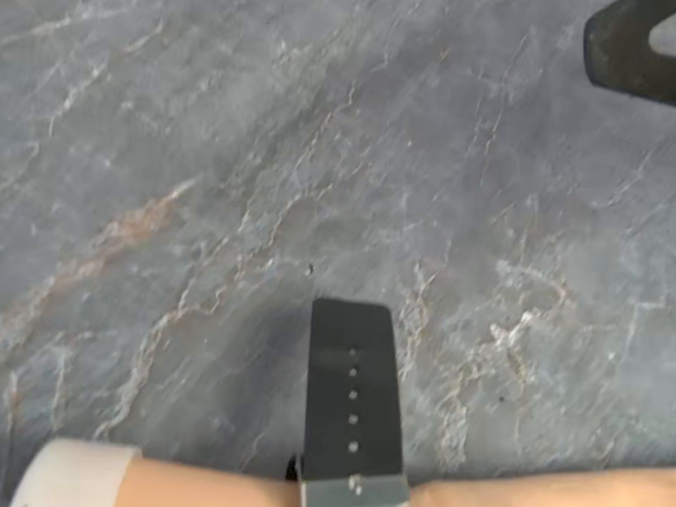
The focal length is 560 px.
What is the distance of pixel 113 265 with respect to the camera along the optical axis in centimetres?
17.0

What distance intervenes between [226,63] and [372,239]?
0.284 feet

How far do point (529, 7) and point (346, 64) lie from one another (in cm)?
10.4

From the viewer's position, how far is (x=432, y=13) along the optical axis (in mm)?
262

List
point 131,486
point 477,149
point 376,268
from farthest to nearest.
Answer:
point 477,149
point 376,268
point 131,486

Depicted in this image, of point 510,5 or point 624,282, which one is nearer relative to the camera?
point 624,282

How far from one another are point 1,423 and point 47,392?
0.52 inches

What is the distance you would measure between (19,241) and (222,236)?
6.0 cm

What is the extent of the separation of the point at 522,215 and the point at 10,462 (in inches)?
7.26

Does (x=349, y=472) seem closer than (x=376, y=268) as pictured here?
Yes

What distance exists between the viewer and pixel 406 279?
0.19 metres

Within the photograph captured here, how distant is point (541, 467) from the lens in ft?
0.54

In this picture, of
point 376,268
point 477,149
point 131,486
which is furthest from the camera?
point 477,149

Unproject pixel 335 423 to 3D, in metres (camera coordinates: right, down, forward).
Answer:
(0.000, 0.033, 0.112)

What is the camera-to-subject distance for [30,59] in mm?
203

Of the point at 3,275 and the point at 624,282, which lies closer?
the point at 3,275

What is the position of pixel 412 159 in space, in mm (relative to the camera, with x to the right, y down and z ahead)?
(28, -32, 218)

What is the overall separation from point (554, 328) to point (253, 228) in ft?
0.35

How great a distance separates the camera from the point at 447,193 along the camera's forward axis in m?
0.21

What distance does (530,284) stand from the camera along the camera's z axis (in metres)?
0.20

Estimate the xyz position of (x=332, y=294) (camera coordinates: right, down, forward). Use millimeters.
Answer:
(-2, 13, 181)

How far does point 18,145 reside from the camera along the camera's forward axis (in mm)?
184

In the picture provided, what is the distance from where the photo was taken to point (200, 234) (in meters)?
0.18
